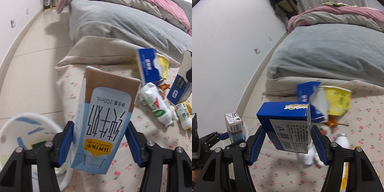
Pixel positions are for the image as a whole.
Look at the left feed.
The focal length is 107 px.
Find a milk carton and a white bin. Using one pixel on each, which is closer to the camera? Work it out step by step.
Milk carton: at (103, 119), depth ≈ 9.0 cm
White bin: at (16, 126), depth ≈ 19.1 cm
Compare the depths: 9.0 < 19.1
Closer to the camera: milk carton
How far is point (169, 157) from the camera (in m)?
0.061
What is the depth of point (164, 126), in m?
0.224
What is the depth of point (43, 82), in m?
0.596
